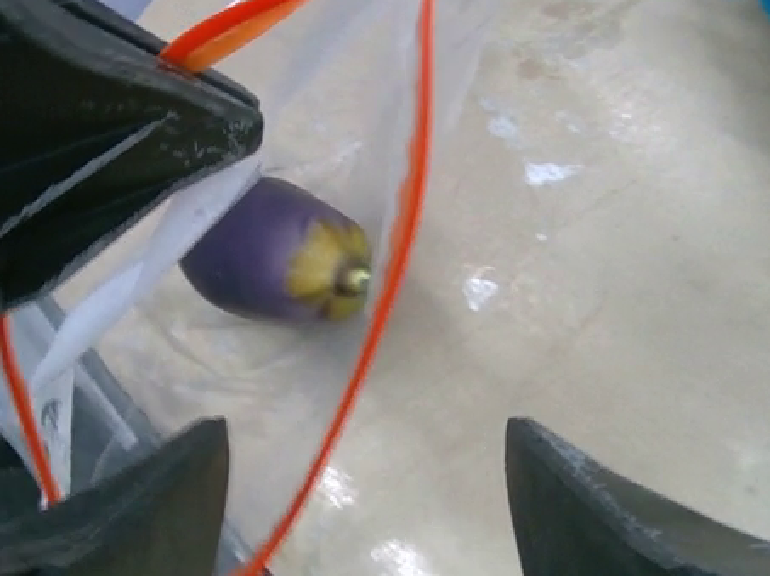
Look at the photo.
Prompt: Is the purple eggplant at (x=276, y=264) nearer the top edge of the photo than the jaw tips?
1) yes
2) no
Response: 1

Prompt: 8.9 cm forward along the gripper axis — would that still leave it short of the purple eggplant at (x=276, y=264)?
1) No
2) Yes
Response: 2

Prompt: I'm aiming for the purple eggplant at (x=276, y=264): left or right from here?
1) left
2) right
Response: 1

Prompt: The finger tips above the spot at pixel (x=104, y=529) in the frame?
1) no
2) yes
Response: 2

